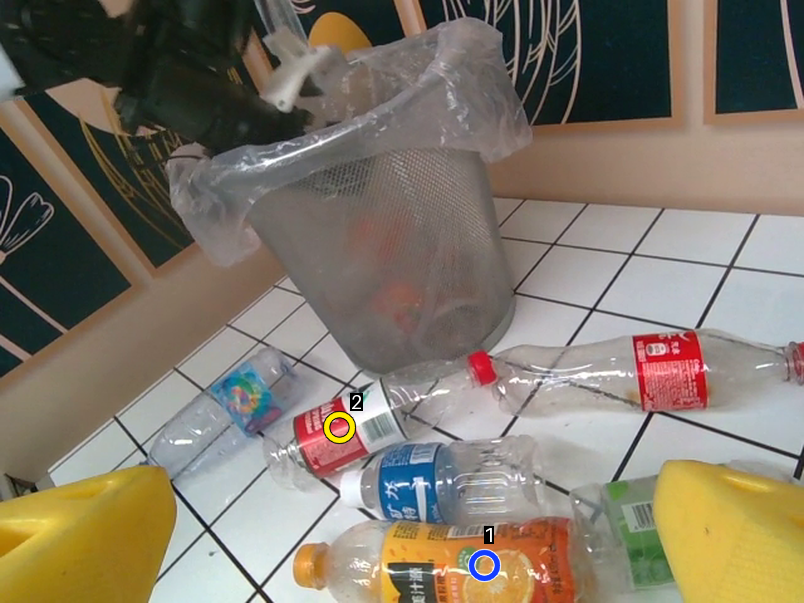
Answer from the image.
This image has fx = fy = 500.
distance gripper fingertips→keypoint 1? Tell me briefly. Looks like 24.7 cm.
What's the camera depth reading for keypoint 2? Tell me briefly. Estimated at 43.8 cm.
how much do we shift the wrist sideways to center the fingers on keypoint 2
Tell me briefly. I'd say 5.8 cm left.
